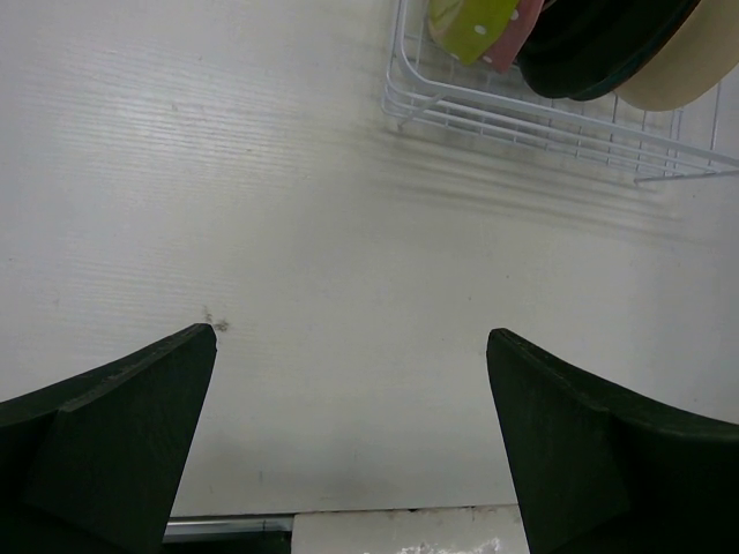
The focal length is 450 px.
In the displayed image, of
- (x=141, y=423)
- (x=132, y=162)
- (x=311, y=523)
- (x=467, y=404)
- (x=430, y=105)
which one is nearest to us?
(x=141, y=423)

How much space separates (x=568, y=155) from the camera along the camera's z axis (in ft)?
1.292

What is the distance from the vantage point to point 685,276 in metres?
0.423

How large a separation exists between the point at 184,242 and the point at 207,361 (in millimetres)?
202

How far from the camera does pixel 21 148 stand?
299mm

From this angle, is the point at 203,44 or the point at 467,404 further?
the point at 467,404

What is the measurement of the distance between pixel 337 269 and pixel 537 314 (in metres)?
0.178

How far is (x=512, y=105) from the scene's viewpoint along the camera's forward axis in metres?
0.256

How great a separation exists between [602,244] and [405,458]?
25.5cm

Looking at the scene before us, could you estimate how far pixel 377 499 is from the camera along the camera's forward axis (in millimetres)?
356

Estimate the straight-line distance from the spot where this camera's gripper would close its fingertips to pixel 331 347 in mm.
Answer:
202

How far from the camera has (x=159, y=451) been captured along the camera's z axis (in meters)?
0.112

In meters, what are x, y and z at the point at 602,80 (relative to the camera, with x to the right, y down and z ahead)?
(0.138, -0.118, 0.260)

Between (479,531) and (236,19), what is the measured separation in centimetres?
44.9

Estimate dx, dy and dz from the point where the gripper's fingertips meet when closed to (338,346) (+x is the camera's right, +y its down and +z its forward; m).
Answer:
(-0.014, 0.032, 0.200)

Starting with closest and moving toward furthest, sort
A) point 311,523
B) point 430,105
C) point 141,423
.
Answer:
point 141,423, point 430,105, point 311,523

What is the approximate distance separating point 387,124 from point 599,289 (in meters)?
0.238

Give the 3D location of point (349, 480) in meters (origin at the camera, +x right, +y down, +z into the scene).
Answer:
(-0.012, 0.154, 0.351)

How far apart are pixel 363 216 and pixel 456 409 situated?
6.88 inches

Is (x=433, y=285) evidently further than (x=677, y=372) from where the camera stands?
No

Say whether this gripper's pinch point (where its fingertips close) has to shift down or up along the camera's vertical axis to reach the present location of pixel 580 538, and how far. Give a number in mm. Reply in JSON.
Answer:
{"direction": "down", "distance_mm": 32}

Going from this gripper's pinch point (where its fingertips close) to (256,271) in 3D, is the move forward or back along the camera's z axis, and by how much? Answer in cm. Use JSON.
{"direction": "forward", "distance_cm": 18.6}

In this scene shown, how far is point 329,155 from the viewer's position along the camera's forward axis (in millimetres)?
347

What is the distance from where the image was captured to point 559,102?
0.389 m

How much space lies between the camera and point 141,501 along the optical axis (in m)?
0.103

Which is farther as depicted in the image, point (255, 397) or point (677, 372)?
point (677, 372)

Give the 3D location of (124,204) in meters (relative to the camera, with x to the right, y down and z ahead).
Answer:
(-0.169, -0.055, 0.314)
